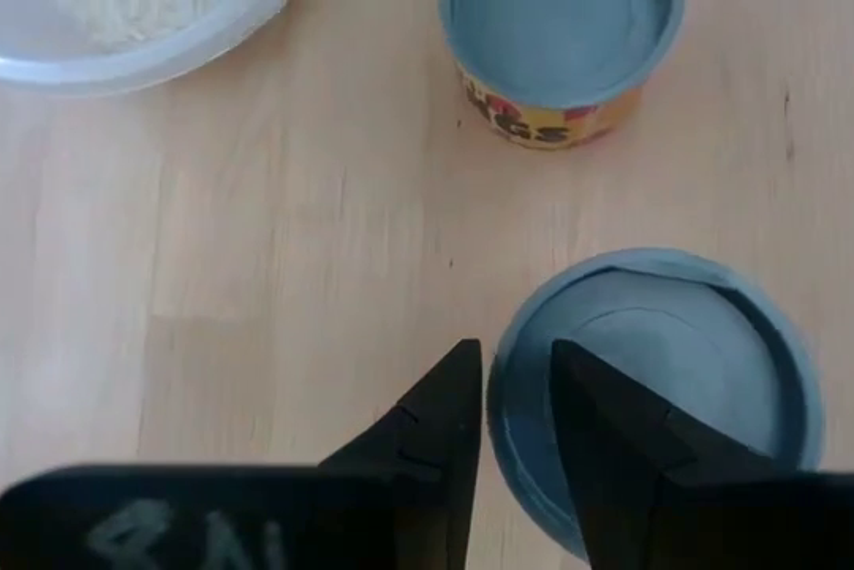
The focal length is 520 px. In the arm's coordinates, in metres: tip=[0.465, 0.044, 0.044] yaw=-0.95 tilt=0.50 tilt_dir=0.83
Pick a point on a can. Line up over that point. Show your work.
Can: at (559, 57)
Where the gripper would land: (515, 372)
Gap right in the image ≈ 0.013 m
Gap up in the image ≈ 0.085 m
Image right, in the arm's axes = (cos(yaw), sin(yaw)) = (cos(-0.95), sin(-0.95)) = (0.582, -0.813)
Image up, in the arm's axes = (-sin(yaw), cos(yaw)) = (0.813, 0.582)
Move = gap right · image right + gap up · image up = 0.013 · (0.582, -0.813) + 0.085 · (0.813, 0.582) = (0.077, 0.039) m
New position = tip + move = (0.465, 0.044) + (0.077, 0.039) = (0.542, 0.083) m
Distance to move = √(0.077² + 0.039²) = 0.086 m
Lined up to begin with (within 0.02 m)? 0.086 ≥ 0.02, so no
